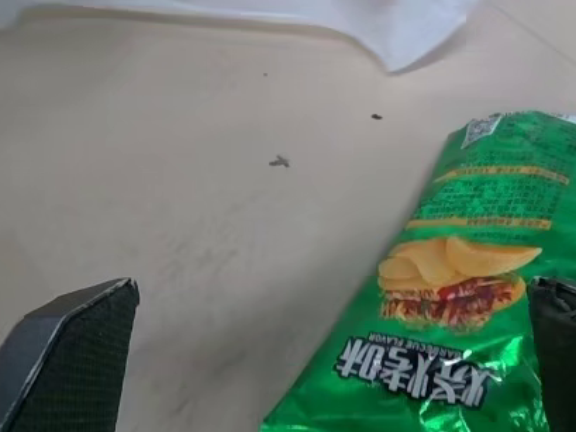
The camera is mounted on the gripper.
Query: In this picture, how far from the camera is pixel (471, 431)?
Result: roughly 13.6 cm
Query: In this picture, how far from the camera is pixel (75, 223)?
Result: roughly 19.4 cm
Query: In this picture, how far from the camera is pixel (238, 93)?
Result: roughly 25.4 cm
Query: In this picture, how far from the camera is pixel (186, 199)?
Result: roughly 20.9 cm
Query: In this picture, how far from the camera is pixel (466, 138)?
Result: roughly 22.2 cm
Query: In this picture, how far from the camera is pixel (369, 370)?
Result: roughly 15.1 cm
